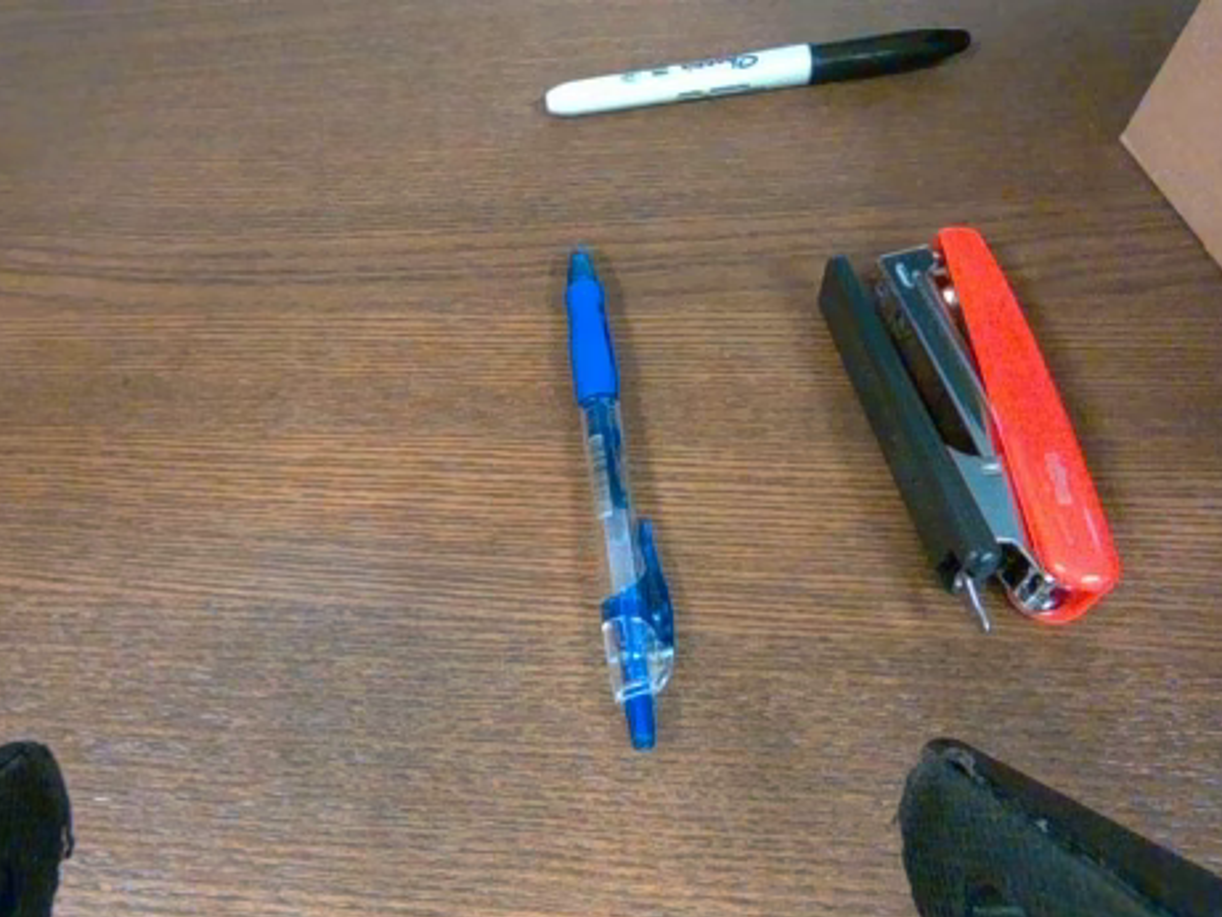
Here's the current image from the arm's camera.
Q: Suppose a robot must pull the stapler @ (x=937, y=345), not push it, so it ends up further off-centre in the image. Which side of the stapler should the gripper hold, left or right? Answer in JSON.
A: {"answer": "right"}
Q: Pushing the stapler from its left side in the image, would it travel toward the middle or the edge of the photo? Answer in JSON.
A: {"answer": "the edge"}
